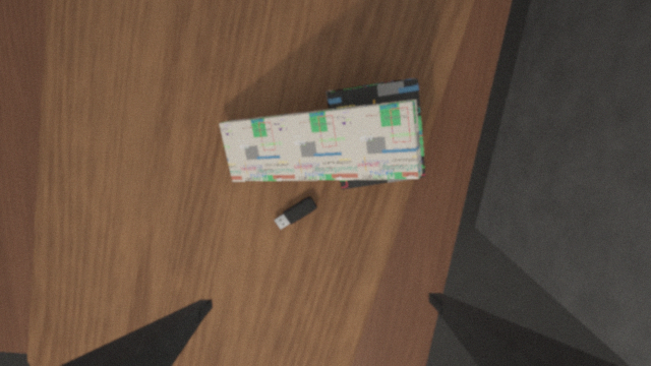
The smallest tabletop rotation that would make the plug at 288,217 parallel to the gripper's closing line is 31°.
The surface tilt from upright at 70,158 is 90°.
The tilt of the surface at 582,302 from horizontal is 90°.
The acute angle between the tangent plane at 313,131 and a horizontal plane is 28°.
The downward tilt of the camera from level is 74°.
